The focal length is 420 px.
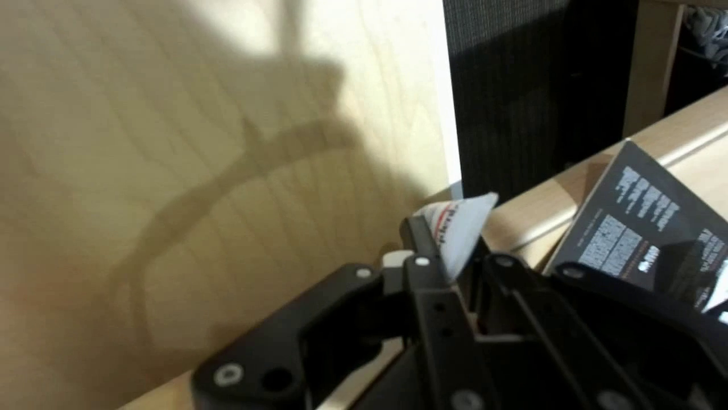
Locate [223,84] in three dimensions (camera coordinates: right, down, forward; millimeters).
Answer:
(-60, -51, 175)

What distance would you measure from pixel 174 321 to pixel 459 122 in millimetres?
990

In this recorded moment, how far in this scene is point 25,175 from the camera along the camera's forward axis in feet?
0.537

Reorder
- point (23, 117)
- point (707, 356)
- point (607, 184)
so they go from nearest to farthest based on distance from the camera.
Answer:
point (707, 356) → point (23, 117) → point (607, 184)

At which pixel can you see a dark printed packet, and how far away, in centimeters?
(620, 238), 20.1 centimeters

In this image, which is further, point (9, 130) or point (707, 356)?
point (9, 130)

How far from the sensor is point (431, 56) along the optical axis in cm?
20.7

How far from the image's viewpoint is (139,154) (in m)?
0.176

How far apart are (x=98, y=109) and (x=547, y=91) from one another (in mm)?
1216

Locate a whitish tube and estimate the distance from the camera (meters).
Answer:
(462, 230), 0.146 meters

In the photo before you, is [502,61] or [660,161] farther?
[502,61]

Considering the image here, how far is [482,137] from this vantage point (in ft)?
3.811

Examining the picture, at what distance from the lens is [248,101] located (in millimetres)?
182

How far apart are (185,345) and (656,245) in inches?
10.13

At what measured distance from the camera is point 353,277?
11.7 cm

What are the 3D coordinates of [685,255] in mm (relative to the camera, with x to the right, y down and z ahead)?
(169, 26, 221)

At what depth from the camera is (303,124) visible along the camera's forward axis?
198 mm

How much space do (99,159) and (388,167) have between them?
0.135 meters

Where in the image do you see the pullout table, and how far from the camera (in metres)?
(273, 216), 0.216 metres

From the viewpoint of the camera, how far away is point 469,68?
1041mm
